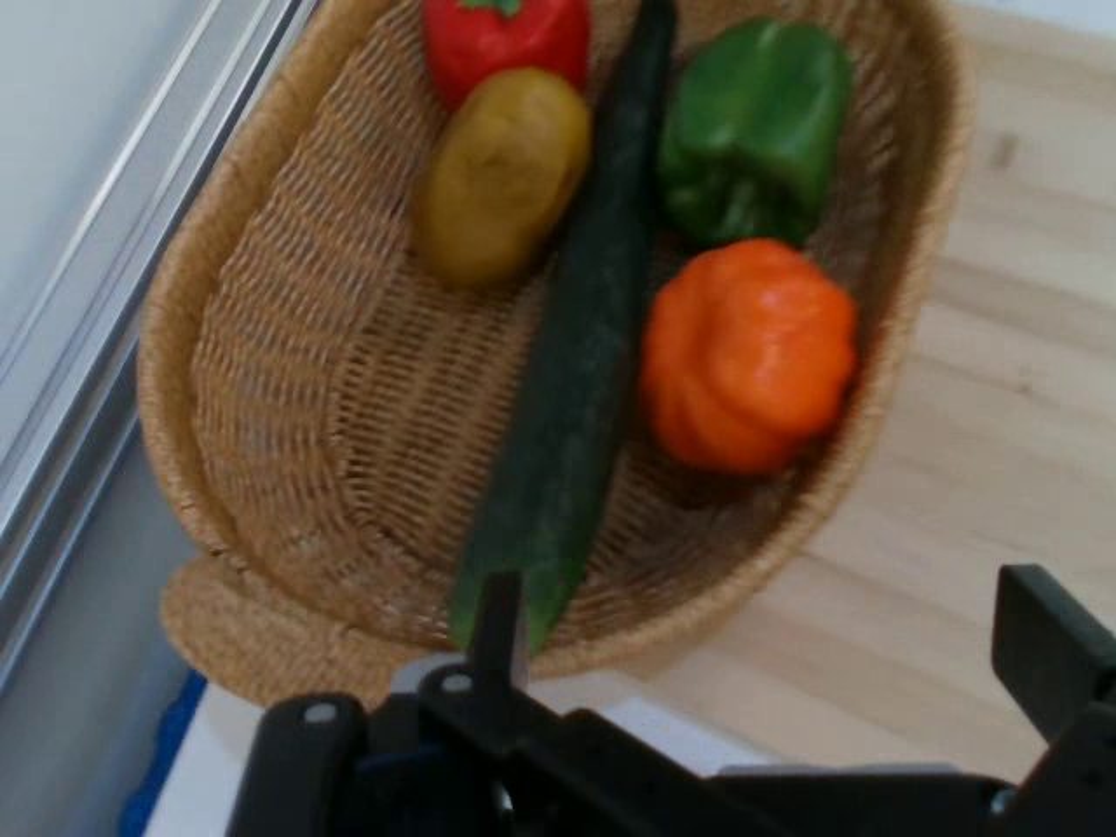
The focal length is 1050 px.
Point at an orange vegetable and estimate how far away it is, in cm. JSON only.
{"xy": [750, 356], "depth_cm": 34.5}
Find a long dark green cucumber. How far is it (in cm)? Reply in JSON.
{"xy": [541, 510], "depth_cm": 32.0}
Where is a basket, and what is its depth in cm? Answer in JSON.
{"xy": [326, 391], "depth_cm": 43.8}
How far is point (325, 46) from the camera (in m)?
0.44
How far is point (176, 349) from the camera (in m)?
0.39
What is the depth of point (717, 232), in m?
0.42
